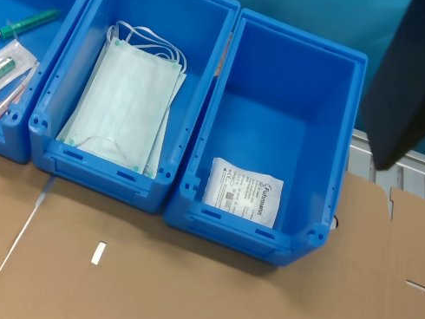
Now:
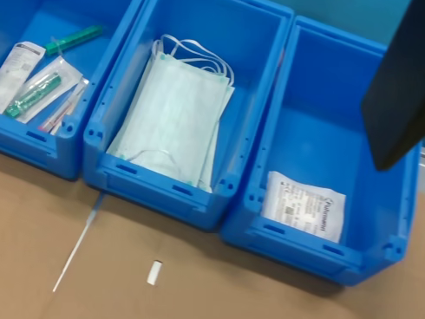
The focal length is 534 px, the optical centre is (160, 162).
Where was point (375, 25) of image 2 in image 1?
[326, 15]
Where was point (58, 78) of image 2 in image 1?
[12, 62]
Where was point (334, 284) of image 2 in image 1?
[268, 264]
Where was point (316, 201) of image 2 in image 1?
[255, 187]
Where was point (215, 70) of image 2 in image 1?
[168, 57]
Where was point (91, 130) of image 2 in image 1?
[36, 119]
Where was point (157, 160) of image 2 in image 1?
[105, 146]
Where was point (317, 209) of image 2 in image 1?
[256, 194]
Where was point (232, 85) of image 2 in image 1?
[184, 72]
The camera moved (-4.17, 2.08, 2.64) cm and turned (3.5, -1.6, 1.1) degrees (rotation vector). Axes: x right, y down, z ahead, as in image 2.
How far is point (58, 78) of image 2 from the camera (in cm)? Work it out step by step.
Match in image 1: (12, 62)
Lens distortion: small
Corrected for the turn = (12, 62) rotated by (-3.5, 1.6, -1.1) degrees = (28, 99)
Disparity in x = 28 - 58 = -30 px
Pixels from centre = 28 - 160 = -132 px
Depth = (focal length × move right - pixels from centre × move ahead) / disparity = (534 × (-4.17) - (-132) × 2.64) / (-30) = (-2226.78 - (-348.48)) / (-30) = -1878.3 / (-30) = 62.6 cm
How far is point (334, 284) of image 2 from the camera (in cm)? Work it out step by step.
Match in image 1: (268, 264)
Lens distortion: small
Corrected for the turn = (268, 264) rotated by (-3.5, 1.6, -1.1) degrees = (288, 297)
Disparity in x = 288 - 334 = -46 px
Pixels from centre = 288 - 160 = 128 px
Depth = (focal length × move right - pixels from centre × move ahead) / disparity = (534 × (-4.17) - 128 × 2.64) / (-46) = (-2226.78 - 337.92) / (-46) = -2564.7 / (-46) = 55.8 cm
